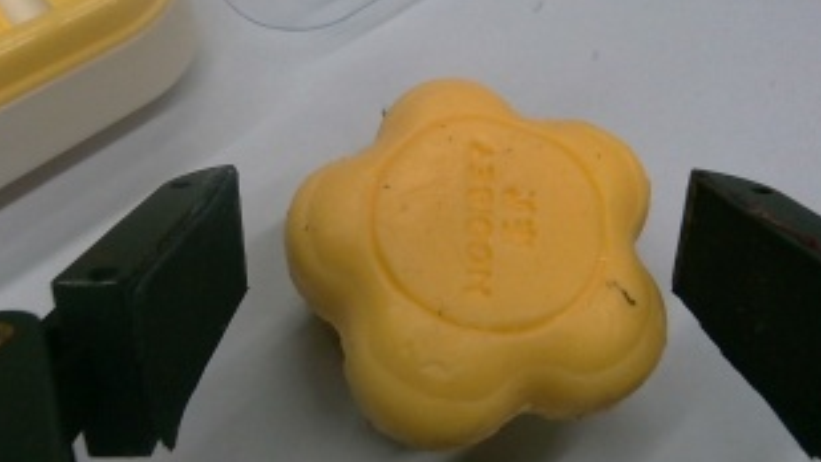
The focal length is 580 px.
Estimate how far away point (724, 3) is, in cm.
16.9
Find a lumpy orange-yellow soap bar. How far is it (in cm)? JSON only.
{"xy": [468, 269], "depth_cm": 8.6}
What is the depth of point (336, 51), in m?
0.15
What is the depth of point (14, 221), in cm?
12.4
